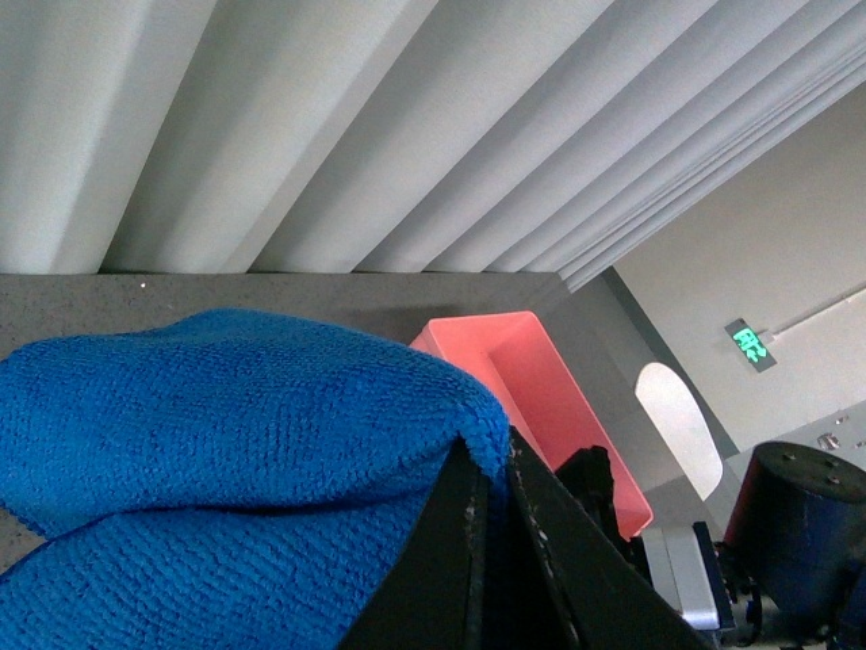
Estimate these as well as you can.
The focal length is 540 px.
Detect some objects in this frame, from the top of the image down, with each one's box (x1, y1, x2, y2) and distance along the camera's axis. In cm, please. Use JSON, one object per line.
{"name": "white curtain", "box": [0, 0, 866, 288], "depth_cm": 40.3}
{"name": "pink plastic bin", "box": [411, 311, 652, 539], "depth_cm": 85.5}

